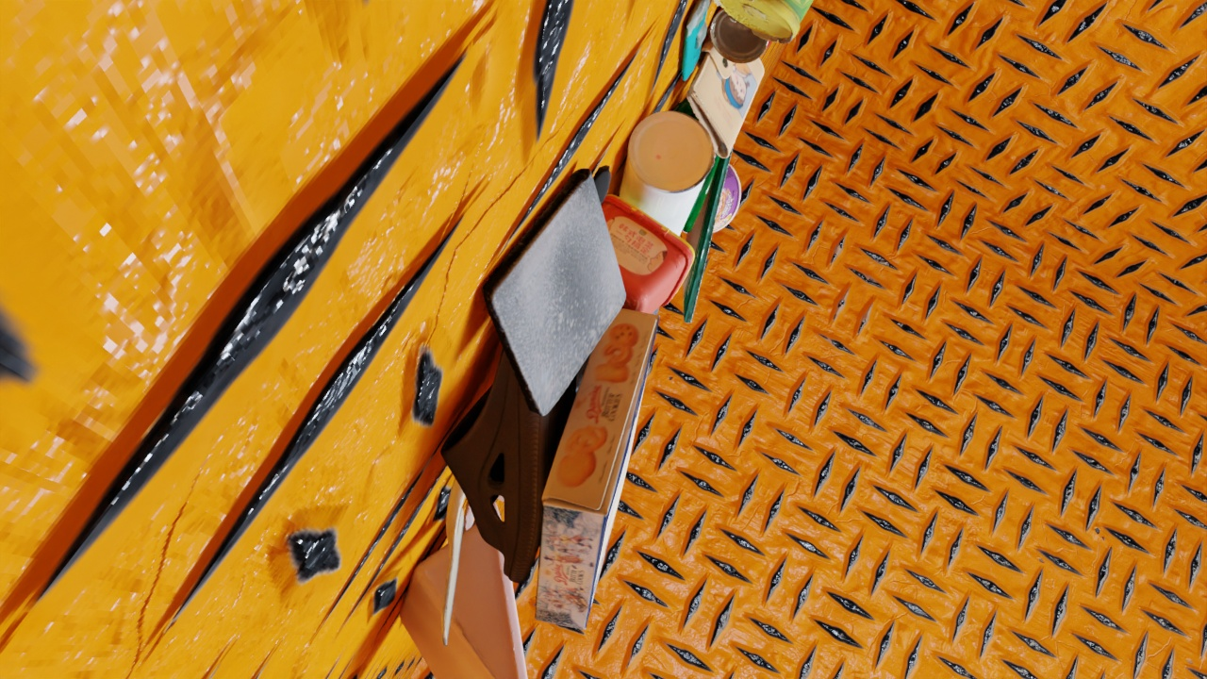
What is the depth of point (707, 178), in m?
0.839
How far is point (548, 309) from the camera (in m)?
0.504
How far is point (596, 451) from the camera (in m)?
0.634
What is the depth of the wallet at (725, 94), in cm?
79.8
